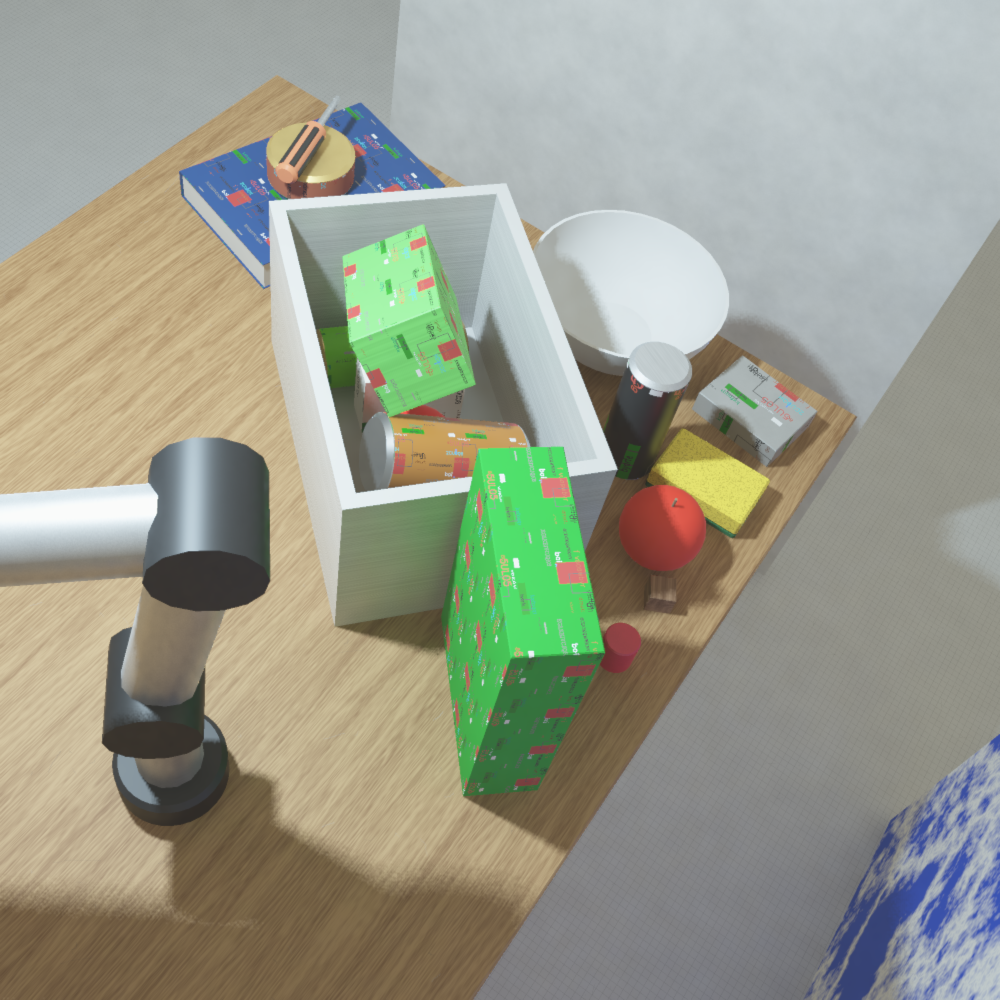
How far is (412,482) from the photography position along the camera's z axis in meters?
0.88

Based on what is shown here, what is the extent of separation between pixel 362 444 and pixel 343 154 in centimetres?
37.1

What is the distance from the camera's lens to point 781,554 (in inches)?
71.23

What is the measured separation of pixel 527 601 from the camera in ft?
2.31

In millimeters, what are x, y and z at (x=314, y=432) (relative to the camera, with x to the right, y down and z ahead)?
(-138, -50, 879)

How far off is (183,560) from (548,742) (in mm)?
342

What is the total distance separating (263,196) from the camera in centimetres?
114.3

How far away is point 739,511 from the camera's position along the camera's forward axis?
102.2 cm

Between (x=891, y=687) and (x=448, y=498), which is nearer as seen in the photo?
(x=448, y=498)

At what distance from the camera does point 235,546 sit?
55.0cm

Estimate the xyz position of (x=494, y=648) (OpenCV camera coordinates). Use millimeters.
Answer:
(-3, 92, 731)

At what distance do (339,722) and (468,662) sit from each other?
12.9cm

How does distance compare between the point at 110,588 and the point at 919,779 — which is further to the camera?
the point at 919,779

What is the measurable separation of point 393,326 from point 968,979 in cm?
71.1

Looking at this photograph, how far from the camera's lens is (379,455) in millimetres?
882

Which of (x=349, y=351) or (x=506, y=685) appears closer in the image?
(x=506, y=685)

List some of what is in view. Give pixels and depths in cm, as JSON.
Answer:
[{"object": "box", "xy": [518, 620], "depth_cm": 69.7}, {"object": "screwdriver", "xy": [304, 147], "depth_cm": 110.5}]

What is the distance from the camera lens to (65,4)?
2.29 meters
